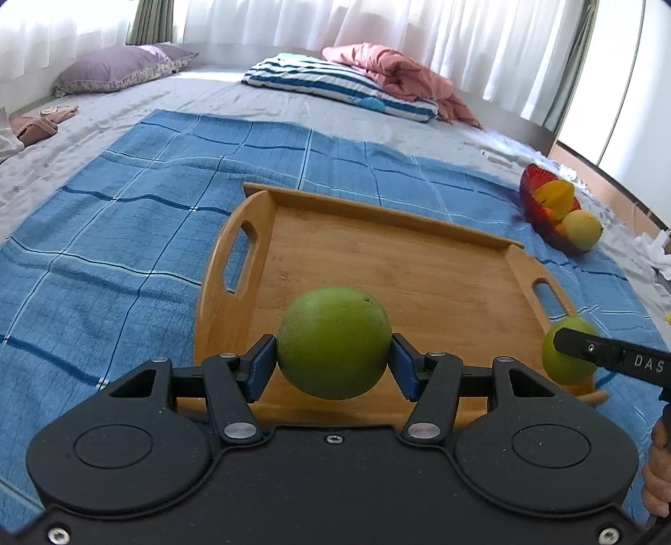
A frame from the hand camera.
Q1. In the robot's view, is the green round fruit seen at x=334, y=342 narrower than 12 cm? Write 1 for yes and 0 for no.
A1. 1

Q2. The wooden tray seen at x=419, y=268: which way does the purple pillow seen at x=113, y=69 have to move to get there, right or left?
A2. right

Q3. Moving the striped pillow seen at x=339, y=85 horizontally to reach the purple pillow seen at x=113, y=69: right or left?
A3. left

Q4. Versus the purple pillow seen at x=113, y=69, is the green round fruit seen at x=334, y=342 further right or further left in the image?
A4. right

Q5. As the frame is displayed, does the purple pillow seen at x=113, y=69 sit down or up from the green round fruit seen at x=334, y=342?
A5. up

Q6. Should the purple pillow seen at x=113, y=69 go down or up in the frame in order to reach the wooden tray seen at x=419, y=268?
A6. down

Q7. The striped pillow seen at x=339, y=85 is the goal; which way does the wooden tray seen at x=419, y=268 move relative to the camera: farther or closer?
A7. farther

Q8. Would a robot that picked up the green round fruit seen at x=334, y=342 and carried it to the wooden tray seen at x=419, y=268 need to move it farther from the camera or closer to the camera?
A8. farther

